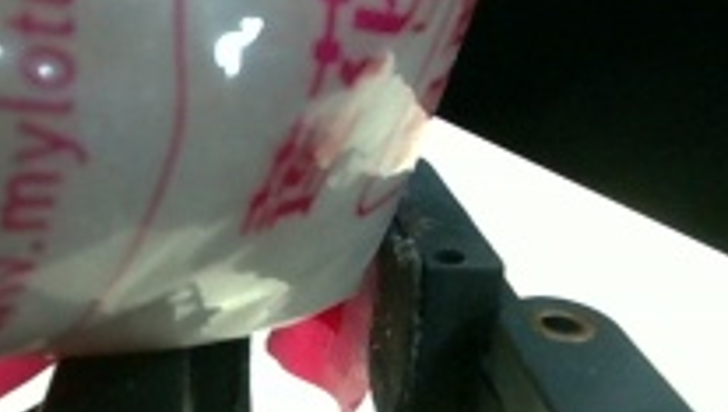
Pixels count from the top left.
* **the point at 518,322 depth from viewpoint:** 7.7 centimeters
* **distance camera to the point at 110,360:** 6.5 centimeters
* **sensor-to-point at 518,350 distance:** 7.3 centimeters
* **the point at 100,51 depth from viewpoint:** 4.4 centimeters
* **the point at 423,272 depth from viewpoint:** 7.8 centimeters
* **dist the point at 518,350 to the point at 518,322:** 0.5 centimeters
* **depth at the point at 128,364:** 6.5 centimeters
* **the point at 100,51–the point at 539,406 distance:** 4.6 centimeters
